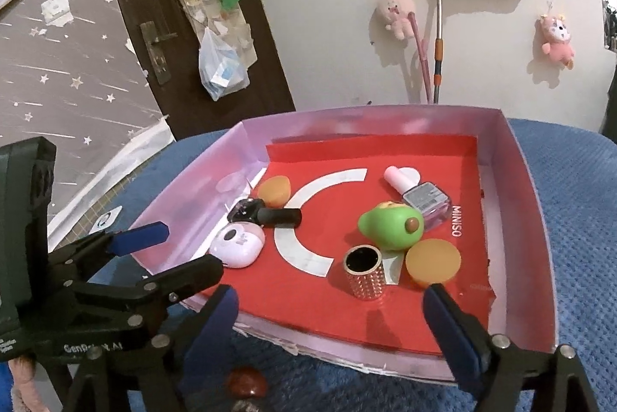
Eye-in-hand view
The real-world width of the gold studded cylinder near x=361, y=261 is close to 24 mm.
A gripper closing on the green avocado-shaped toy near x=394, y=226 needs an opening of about 33 mm.
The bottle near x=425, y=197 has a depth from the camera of 204 mm.
